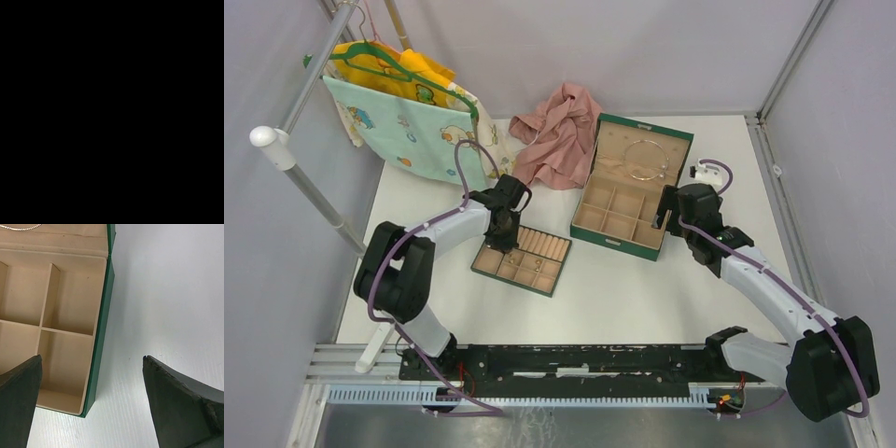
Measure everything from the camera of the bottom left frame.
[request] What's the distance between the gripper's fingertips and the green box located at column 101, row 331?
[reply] 75 millimetres.
